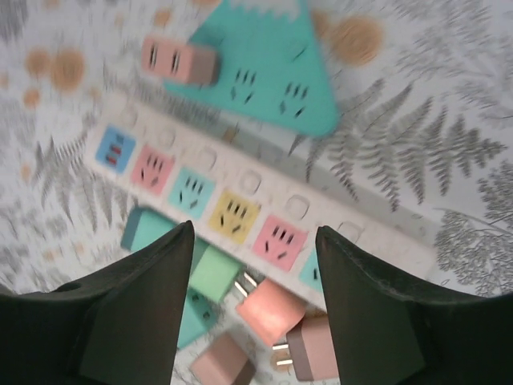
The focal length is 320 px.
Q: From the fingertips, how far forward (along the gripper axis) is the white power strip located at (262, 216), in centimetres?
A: approximately 6.2 centimetres
